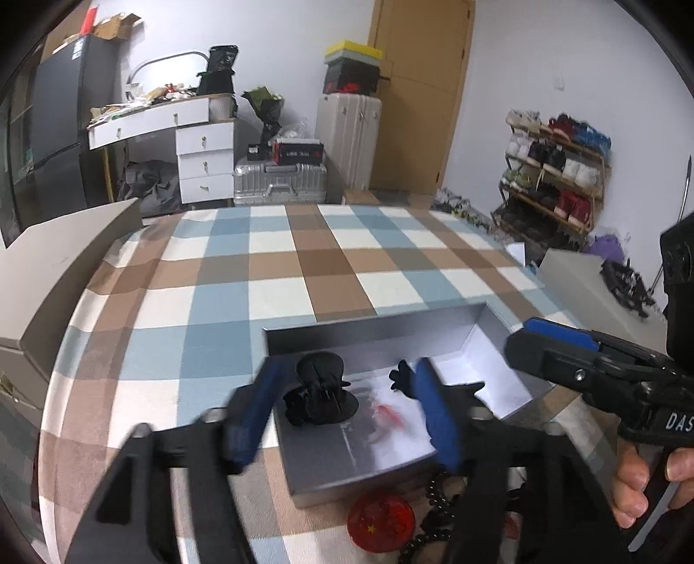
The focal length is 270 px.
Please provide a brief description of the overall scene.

The photo shows a domestic room in which a table with a checked cloth holds a container and several small items, with gripper jaws in the foreground. Behind the table are a white desk with drawers, suitcases and a wooden door. A rack filled with shoes stands against the wall on the right.

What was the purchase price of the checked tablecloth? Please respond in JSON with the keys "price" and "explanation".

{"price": null, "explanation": "The purchase price of the tablecloth cannot be determined from the photo."}

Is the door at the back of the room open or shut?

It appears to be shut.

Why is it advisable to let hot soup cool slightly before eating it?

Allowing hot soup to cool slightly helps to prevent burns to the mouth and tongue.

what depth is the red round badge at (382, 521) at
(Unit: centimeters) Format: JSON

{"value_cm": 11.7}

